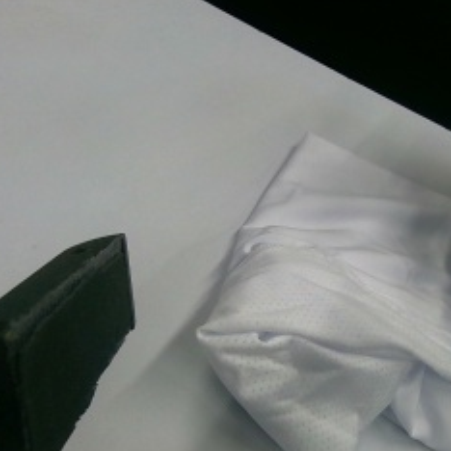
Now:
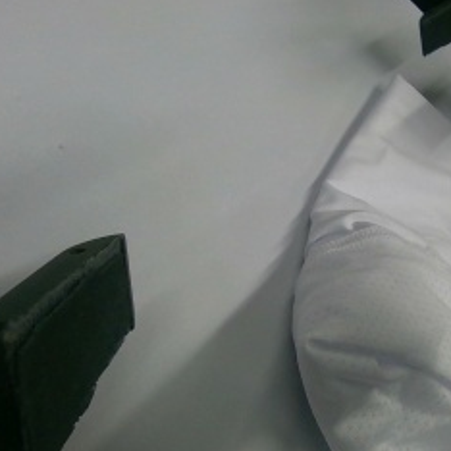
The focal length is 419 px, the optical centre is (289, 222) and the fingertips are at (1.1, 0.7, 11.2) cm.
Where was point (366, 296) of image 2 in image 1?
[250, 293]
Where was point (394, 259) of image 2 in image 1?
[277, 264]
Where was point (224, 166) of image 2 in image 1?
[158, 233]
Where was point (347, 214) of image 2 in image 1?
[248, 242]
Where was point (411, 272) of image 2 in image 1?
[289, 270]
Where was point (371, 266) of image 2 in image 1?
[256, 273]
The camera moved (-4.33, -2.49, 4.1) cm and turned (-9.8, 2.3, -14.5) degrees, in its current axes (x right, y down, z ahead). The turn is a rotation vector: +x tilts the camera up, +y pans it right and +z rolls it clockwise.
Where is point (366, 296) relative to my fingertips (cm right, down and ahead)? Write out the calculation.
Same point in image 1: (250, 293)
Lens distortion: small
Without the rotation = (250, 293) rotated by (9.8, -2.3, 14.5) degrees = (226, 208)
Shift in x = 226 - 366 = -140 px
Pixels from centre = 226 - 289 = -63 px
Depth = (focal length * move right - pixels from centre * move ahead) / shift = (419 * (-4.33) - (-63) * 4.1) / (-140) = (-1814.27 - (-258.3)) / (-140) = -1555.97 / (-140) = 11.1 cm
Right of the camera = (x - centre x) * depth / focal length = (366 - 289) * 11.1 / 419 = 2.0 cm
Down from the camera = (y - centre y) * depth / focal length = (296 - 222) * 11.1 / 419 = 2.0 cm
Offset = (right, down, depth) - fingertips = (2.0, 2.0, 11.1) - (1.1, 0.7, 11.2) = (0.9, 1.3, -0.1) cm
Between the fingers? maybe
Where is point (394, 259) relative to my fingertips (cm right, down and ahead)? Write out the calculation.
Same point in image 1: (277, 264)
Lens distortion: small
Without the rotation = (277, 264) rotated by (9.8, -2.3, 14.5) degrees = (259, 186)
Shift in x = 259 - 394 = -135 px
Pixels from centre = 259 - 289 = -30 px
Depth = (focal length * move right - pixels from centre * move ahead) / shift = (419 * (-4.33) - (-30) * 4.1) / (-135) = (-1814.27 - (-123)) / (-135) = -1691.27 / (-135) = 12.5 cm
Right of the camera = (x - centre x) * depth / focal length = (394 - 289) * 12.5 / 419 = 3.1 cm
Down from the camera = (y - centre y) * depth / focal length = (259 - 222) * 12.5 / 419 = 1.1 cm
Offset = (right, down, depth) - fingertips = (3.1, 1.1, 12.5) - (1.1, 0.7, 11.2) = (2.0, 0.4, 1.3) cm
Between the fingers? maybe
